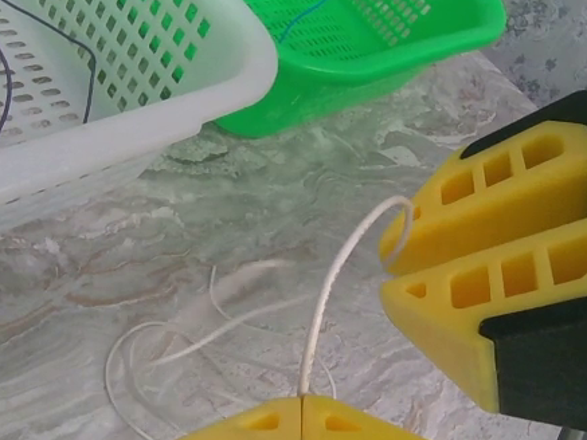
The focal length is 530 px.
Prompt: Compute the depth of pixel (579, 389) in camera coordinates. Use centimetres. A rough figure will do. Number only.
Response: 12

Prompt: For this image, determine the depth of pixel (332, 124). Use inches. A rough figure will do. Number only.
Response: 15

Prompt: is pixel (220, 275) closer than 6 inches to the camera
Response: no

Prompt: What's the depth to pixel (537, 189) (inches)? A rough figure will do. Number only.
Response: 5

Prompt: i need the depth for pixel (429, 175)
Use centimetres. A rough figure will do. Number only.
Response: 41

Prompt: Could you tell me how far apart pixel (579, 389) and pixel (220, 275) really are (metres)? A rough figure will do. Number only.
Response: 0.19

